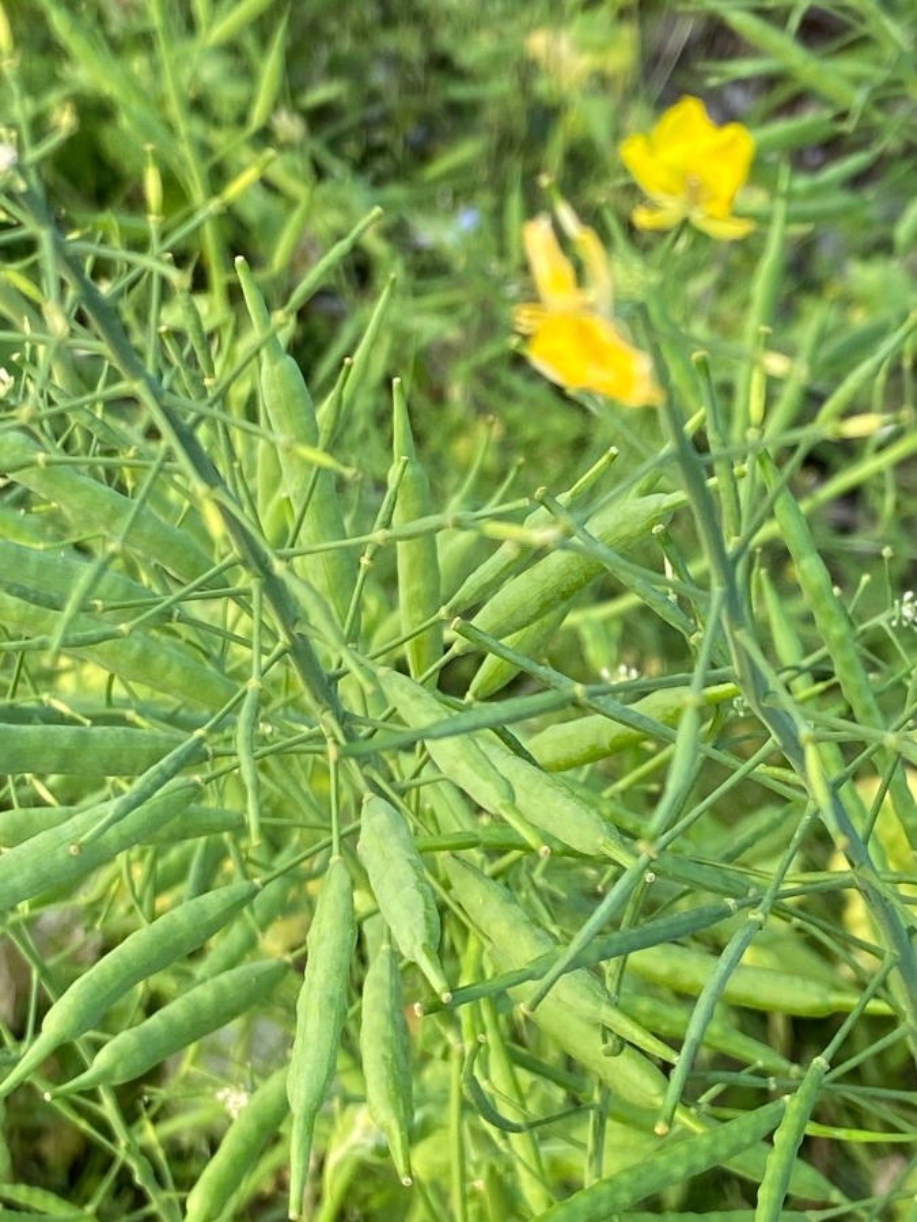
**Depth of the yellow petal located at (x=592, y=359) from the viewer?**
About 24.8 centimetres.

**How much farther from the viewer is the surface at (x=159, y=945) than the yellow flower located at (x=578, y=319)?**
About 10.6 centimetres.

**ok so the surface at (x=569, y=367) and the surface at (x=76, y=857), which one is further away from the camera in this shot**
The surface at (x=76, y=857).

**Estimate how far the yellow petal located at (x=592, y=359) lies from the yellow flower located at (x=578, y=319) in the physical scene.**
About 0.5 centimetres.

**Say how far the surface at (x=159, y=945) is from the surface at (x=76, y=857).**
About 2.6 centimetres.

